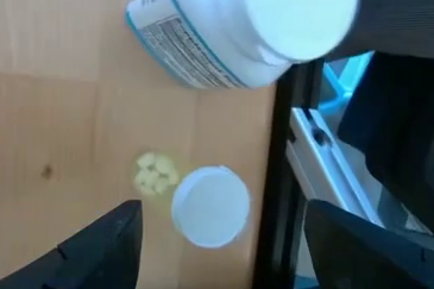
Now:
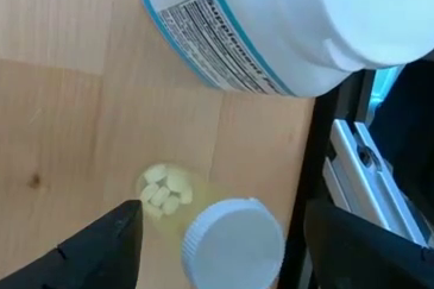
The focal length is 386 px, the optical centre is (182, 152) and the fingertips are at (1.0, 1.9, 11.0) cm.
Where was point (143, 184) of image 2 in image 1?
[136, 170]
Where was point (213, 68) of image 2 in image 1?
[185, 70]
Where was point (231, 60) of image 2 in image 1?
[198, 63]
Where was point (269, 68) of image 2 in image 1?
[226, 68]
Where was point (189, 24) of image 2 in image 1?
[164, 37]
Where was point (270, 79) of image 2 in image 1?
[228, 76]
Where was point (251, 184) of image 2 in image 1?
[224, 161]
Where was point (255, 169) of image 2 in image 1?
[228, 152]
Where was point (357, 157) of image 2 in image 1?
[312, 138]
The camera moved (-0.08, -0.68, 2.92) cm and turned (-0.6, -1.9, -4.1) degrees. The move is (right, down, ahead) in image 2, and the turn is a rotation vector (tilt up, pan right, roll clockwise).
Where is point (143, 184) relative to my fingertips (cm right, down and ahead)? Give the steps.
Same point in image 1: (136, 170)
Lens distortion: small
Without the rotation = (136, 170) rotated by (0.6, 1.9, 4.1) degrees = (148, 163)
Disparity in y = 163 − 184 = -21 px
Pixels from centre = 163 − 152 = 11 px
Depth = (focal length × move down − pixels from centre × move ahead) ÷ disparity = (386 × (-0.68) − 11 × 2.92) ÷ (-21) = (-262.48 − 32.12) ÷ (-21) = -294.6 ÷ (-21) = 14.0 cm
Right of the camera = (x − centre x) × depth ÷ focal length = (143 − 182) × 14.0 ÷ 386 = -1.4 cm
Down from the camera = (y − centre y) × depth ÷ focal length = (184 − 152) × 14.0 ÷ 386 = 1.2 cm
Offset = (right, down, depth) − fingertips = (-1.4, 1.2, 14.0) − (1.0, 1.9, 11.0) = (-2.4, -0.7, 3.0) cm
Between the fingers? no
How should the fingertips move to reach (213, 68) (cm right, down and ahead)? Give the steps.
Same point in image 1: (185, 70)
Lens distortion: small
Without the rotation = (185, 70) rotated by (0.6, 1.9, 4.1) degrees = (204, 67)
Disparity in x = 204 − 213 = -9 px, too small to triangulate
Estimated depth ≈ 12.0 cm
Right of the camera = (x − centre x) × depth ÷ focal length = (213 − 182) × 12.0 ÷ 386 = 1.0 cm
Down from the camera = (y − centre y) × depth ÷ focal length = (68 − 152) × 12.0 ÷ 386 = -2.6 cm
Offset = (right, down, depth) − fingertips = (1.0, -2.6, 12.0) − (1.0, 1.9, 11.0) = (0.0, -4.5, 1.0) cm
Between the fingers? no
